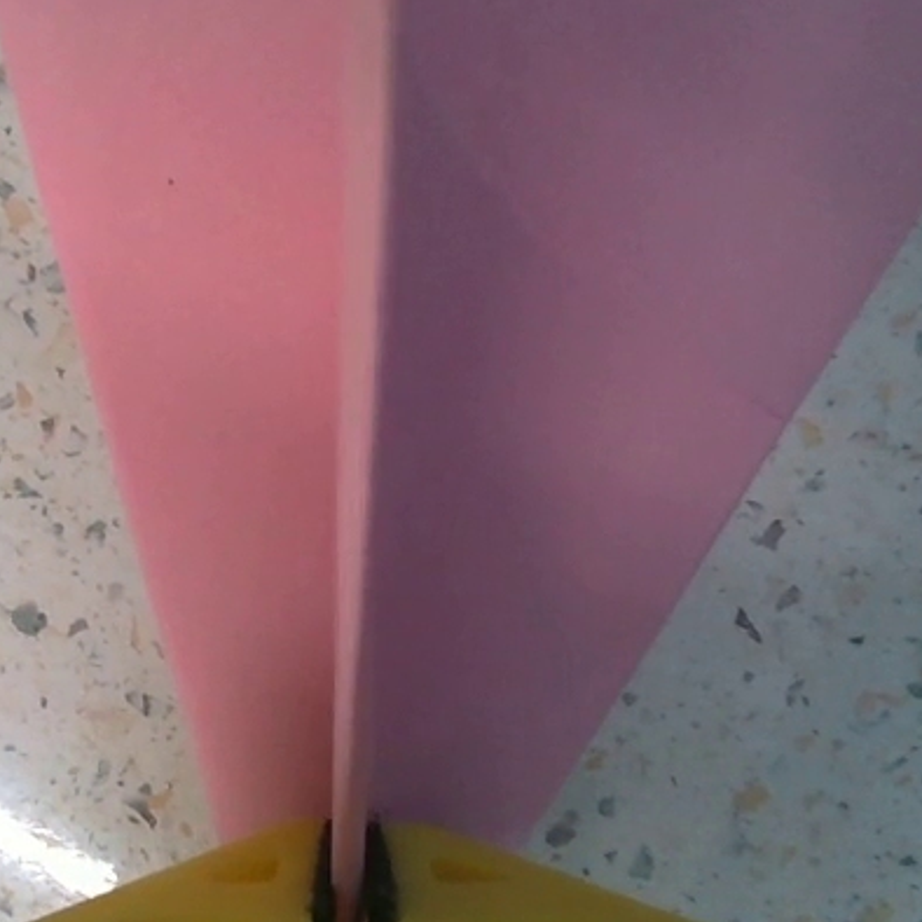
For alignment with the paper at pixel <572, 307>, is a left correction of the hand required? no
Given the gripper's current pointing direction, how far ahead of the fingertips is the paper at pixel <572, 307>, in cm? 3
